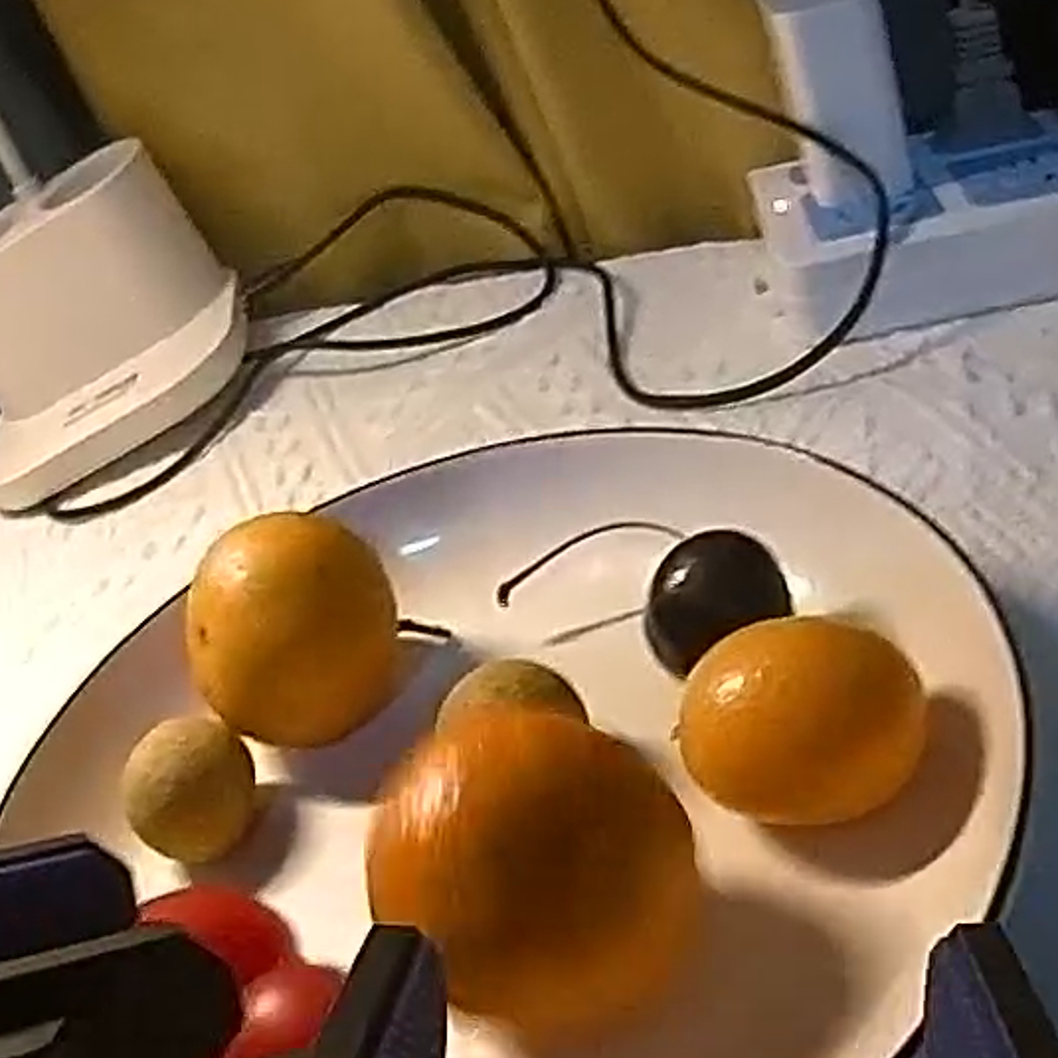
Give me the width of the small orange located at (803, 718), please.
Probably around 3.7 centimetres.
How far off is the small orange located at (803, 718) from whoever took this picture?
The camera is 17.3 centimetres from the small orange located at (803, 718).
